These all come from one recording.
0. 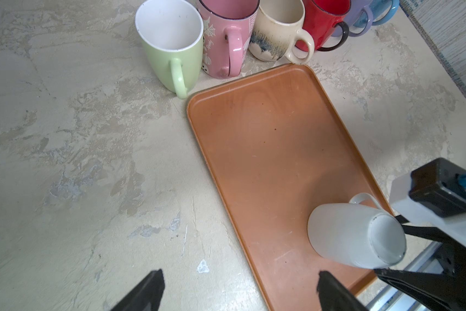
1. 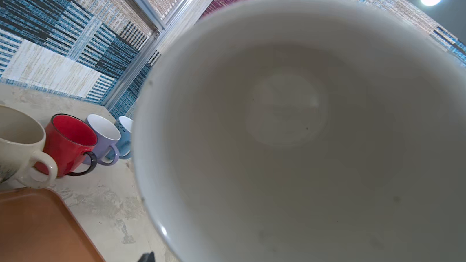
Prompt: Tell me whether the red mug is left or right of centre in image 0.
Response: Right.

